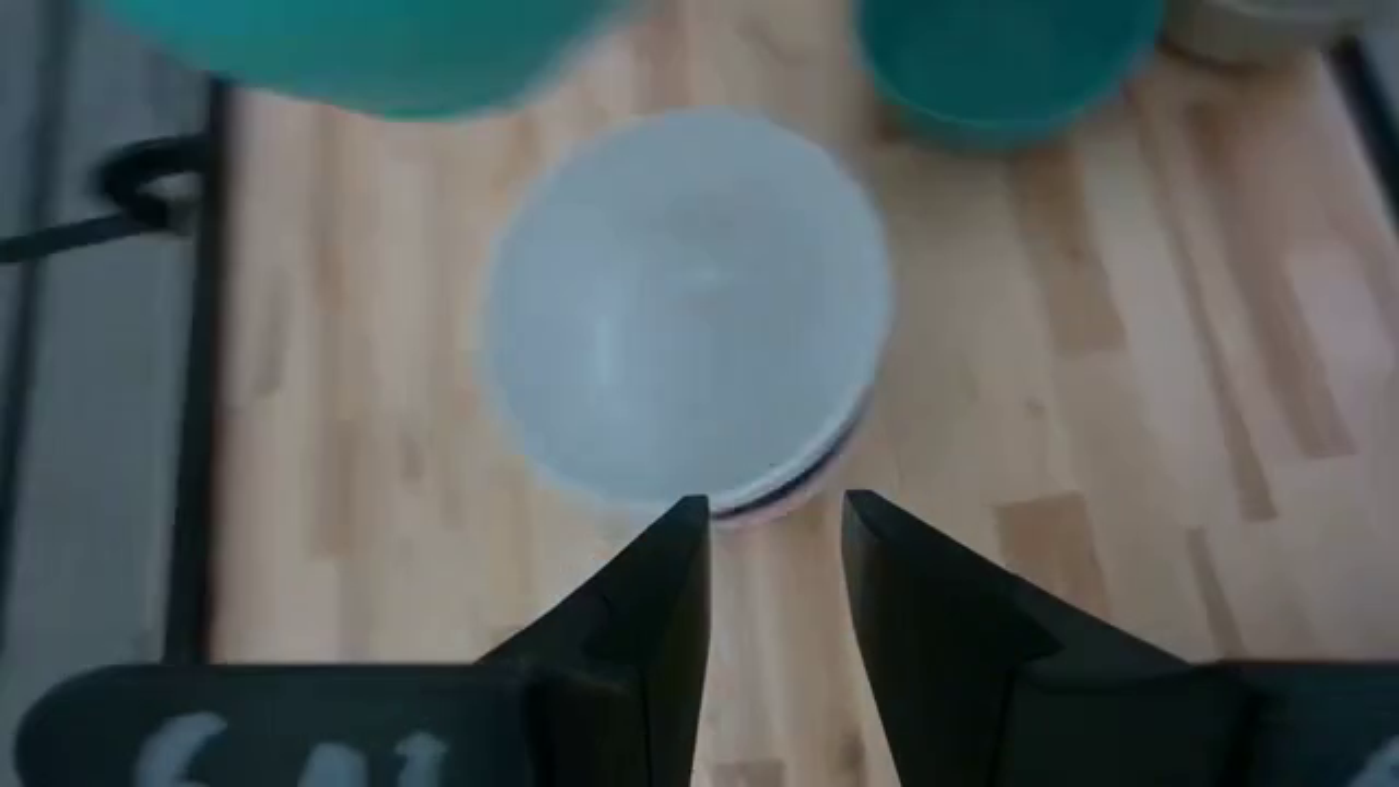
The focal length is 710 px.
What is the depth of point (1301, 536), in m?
0.348
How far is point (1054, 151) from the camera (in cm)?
41.4
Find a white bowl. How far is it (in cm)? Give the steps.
Position in the image: (691, 302)
Opposite edges: (625, 505), (747, 117)
Span in pixels = sqrt((747 - 625)^2 + (505 - 117)^2) = 407 px
Actual span: about 14.6 cm
Depth = focal length * actual span / span in pixels = 710 * 14.6 / 407 = 25.5 cm
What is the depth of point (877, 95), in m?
0.444
